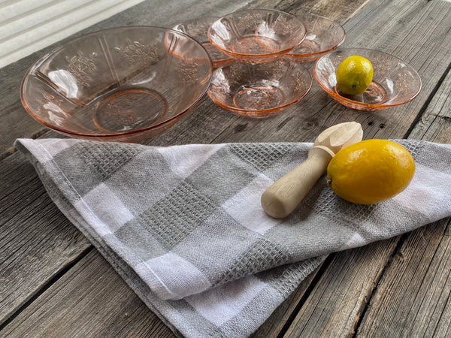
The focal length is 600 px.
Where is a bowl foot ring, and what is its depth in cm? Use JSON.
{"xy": [129, 110], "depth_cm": 66.1}
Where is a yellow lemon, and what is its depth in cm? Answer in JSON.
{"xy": [370, 171], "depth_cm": 51.5}
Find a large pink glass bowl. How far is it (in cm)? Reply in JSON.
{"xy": [118, 83], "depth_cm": 69.2}
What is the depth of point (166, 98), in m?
0.675
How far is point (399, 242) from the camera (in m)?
0.533
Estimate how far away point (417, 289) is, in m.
0.503
